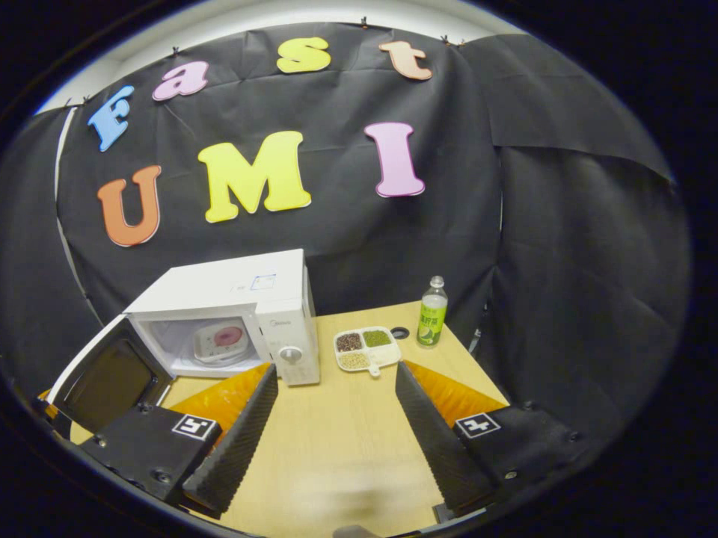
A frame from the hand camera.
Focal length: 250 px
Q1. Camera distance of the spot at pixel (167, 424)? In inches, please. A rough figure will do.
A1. The camera is 2 inches from the spot at pixel (167, 424).

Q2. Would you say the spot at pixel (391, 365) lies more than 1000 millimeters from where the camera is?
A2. No

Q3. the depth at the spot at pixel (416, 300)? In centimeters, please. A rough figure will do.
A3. Looks like 95 centimeters.

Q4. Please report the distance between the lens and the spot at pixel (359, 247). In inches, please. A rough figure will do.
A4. Maybe 32 inches.

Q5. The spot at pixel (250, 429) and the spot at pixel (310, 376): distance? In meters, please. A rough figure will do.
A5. Roughly 0.42 meters in a straight line.

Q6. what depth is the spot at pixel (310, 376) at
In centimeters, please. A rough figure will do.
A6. I'd estimate 45 centimeters.

